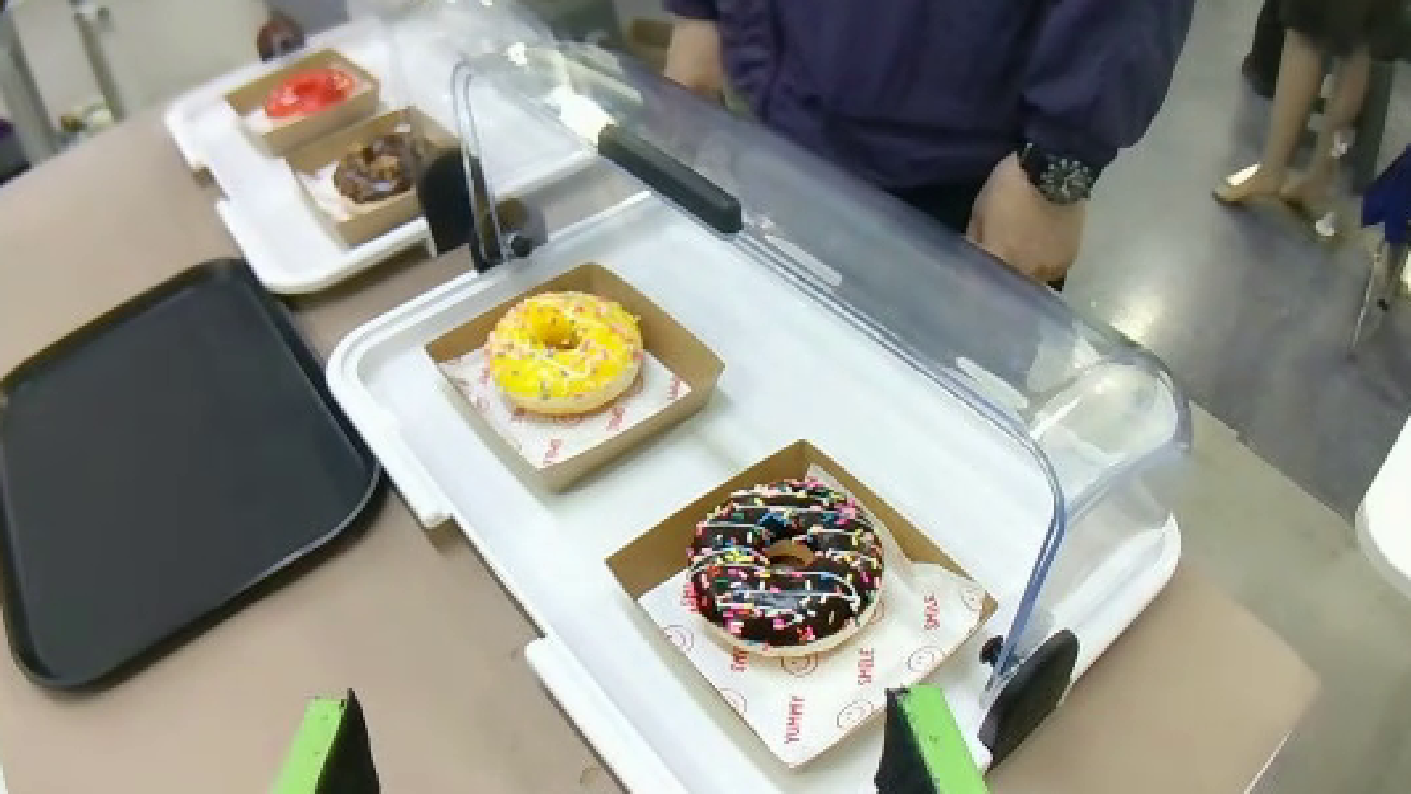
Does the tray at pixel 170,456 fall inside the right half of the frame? No.
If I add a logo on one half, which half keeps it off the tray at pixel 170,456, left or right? Right.
